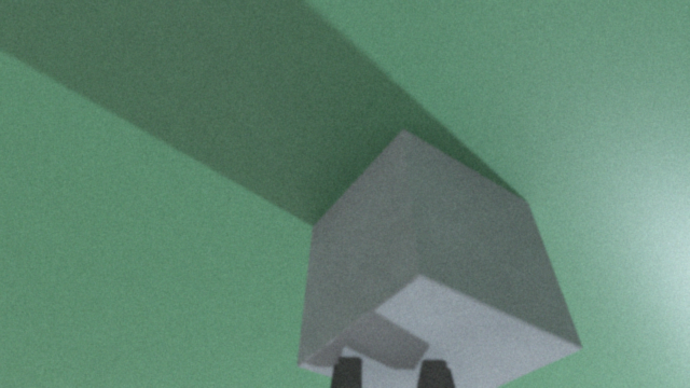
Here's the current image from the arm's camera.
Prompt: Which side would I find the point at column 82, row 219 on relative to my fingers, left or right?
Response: left

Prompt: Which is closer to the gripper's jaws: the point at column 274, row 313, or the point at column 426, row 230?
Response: the point at column 426, row 230

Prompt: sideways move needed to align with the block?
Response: right 0.6 cm

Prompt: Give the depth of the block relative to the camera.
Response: 9.5 cm

